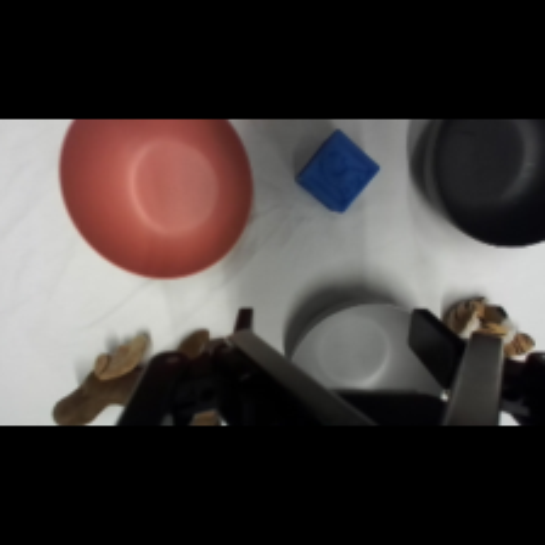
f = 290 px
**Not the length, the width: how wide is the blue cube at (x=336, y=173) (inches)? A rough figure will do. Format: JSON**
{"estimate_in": 2}

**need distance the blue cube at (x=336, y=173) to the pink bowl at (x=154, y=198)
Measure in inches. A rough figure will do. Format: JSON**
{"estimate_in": 8}

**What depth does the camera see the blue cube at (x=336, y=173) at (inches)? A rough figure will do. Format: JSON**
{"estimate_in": 11}

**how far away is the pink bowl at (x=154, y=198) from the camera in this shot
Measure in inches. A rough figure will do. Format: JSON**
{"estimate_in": 13}

